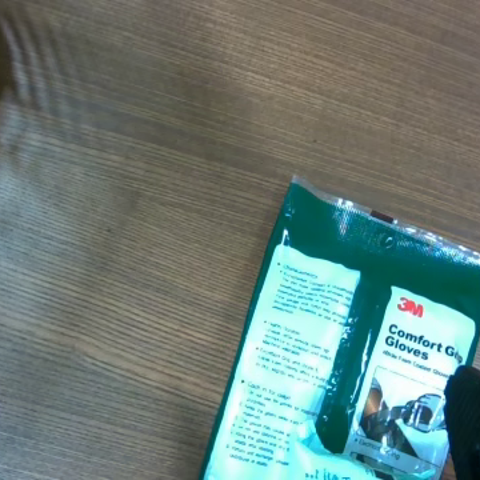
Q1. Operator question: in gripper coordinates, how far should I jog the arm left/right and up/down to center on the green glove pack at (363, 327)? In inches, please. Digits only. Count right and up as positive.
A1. [+3.1, -3.0]

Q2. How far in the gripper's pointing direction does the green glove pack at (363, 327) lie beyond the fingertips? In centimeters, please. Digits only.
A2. 12.4

